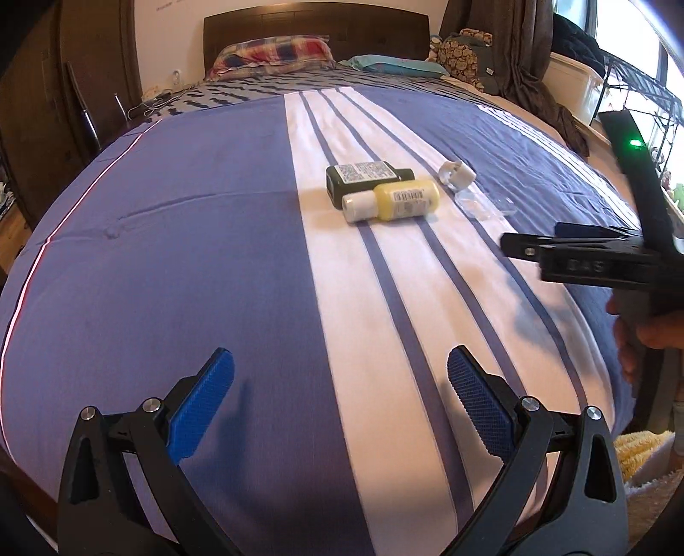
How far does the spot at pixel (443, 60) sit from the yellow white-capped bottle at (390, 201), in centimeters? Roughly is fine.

177 cm

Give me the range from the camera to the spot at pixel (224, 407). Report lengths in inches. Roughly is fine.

5 in

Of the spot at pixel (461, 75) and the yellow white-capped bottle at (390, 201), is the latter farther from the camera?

no

